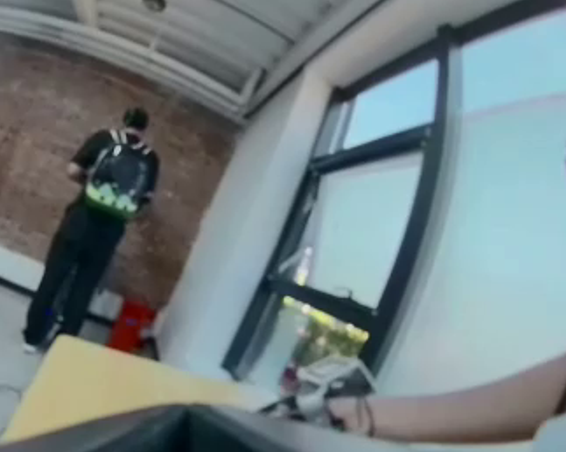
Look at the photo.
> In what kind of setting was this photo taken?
The photo was taken in an indoor room with a brick wall and large windows.
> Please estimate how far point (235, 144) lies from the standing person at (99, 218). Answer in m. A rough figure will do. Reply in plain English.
Around 1.9 m, point to point.
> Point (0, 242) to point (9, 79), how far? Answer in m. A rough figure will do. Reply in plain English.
~1.7 m
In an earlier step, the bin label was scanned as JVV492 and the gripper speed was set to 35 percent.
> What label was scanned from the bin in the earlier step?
JVV492
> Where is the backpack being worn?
The backpack is on the back of the standing person.
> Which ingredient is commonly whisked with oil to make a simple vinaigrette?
Vinegar
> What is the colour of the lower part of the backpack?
Bright green
